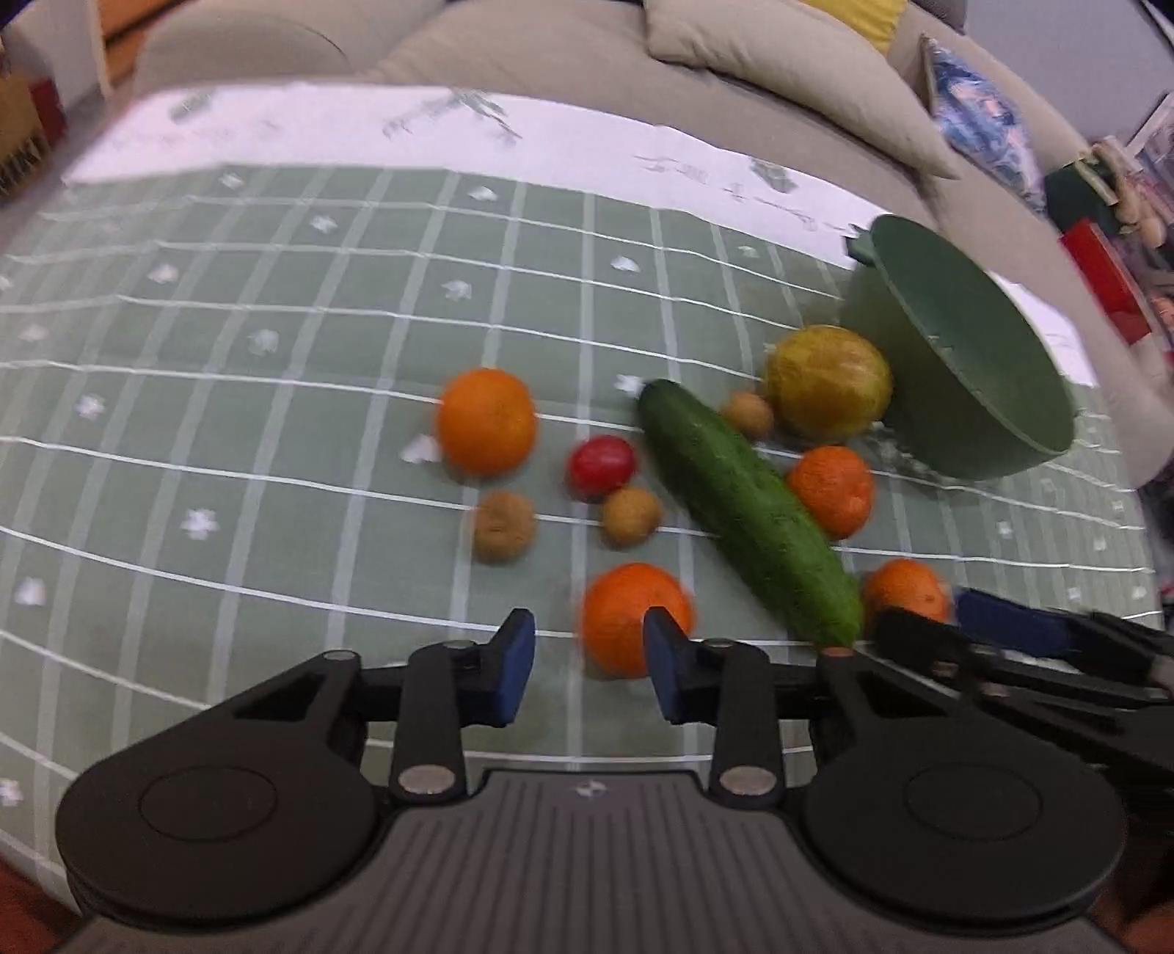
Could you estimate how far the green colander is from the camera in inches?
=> Roughly 8.8 in from the viewpoint.
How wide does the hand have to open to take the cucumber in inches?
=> My estimate is 1.6 in.
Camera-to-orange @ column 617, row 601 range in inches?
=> 7.7 in.
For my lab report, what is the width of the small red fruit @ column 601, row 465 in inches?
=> Around 1.3 in across.
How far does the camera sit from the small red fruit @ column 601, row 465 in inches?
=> 9.1 in, roughly.
